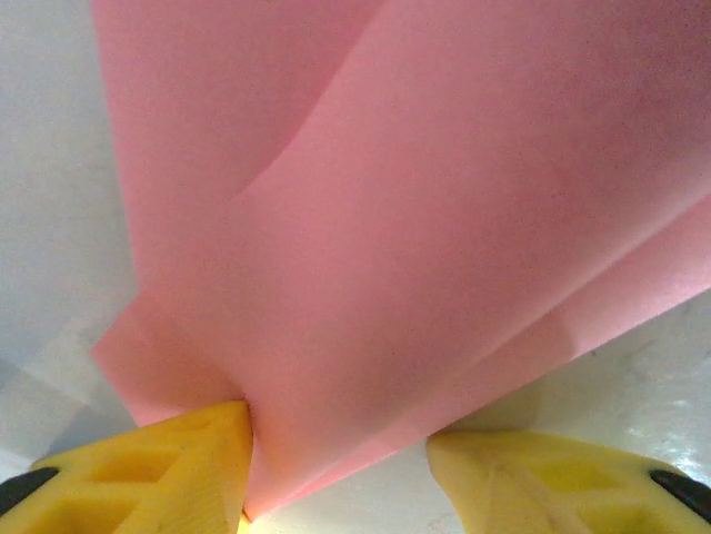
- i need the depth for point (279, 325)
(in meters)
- 0.069 meters
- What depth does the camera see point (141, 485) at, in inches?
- 2.4 inches
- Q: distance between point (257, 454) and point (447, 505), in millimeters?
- 43 millimeters
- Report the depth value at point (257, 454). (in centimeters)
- 9.7 centimeters
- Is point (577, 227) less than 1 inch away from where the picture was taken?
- no
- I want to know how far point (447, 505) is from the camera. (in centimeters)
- 9.4 centimeters
